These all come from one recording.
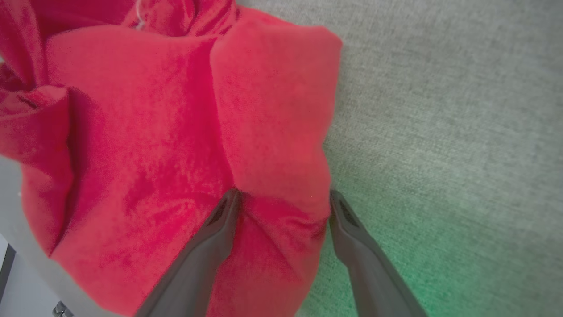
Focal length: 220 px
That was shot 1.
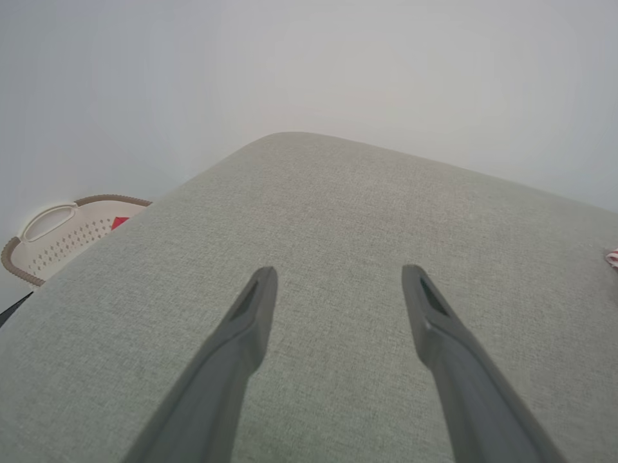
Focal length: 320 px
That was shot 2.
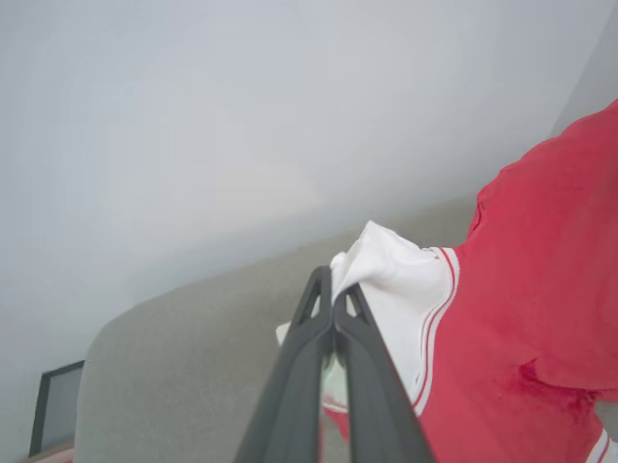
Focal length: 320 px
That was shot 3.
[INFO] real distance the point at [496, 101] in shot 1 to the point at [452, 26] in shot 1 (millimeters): 37
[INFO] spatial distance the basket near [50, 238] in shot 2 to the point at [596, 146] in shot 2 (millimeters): 1073
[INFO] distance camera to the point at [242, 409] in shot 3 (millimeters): 357
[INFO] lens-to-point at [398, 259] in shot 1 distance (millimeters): 90
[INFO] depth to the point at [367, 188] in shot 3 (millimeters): 670
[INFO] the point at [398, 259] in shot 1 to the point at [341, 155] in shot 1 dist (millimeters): 51
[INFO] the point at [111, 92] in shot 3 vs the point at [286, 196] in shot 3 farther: point at [286, 196] in shot 3
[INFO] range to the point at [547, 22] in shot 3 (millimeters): 495
